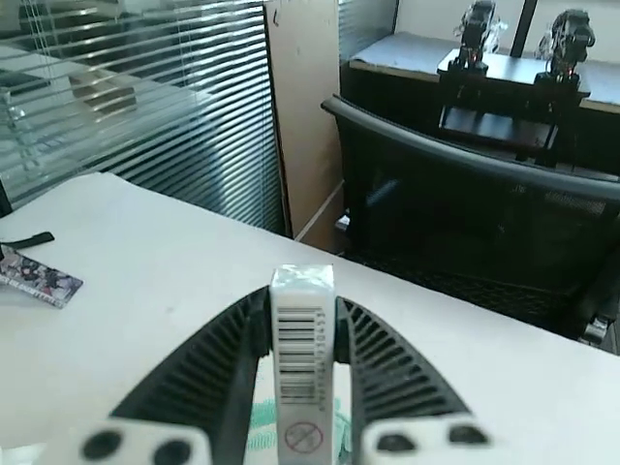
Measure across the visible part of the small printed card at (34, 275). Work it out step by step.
Physical span ≈ 4.5 cm
Edges: (26, 293), (41, 263)
Span in the image = √((41 − 26)² + (293 − 263)²) = 34 px
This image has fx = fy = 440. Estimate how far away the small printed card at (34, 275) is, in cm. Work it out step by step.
Depth = focal length × physical span ÷ span in the image = 440 × 4.5 ÷ 34 = 58.2 cm
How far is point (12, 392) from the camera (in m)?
0.447
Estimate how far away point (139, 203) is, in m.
0.745
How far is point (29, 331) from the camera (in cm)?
51.3
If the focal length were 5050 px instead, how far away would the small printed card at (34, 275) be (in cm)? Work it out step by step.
Depth = focal length × physical span ÷ span in the image = 5050 × 4.5 ÷ 34 = 668.4 cm
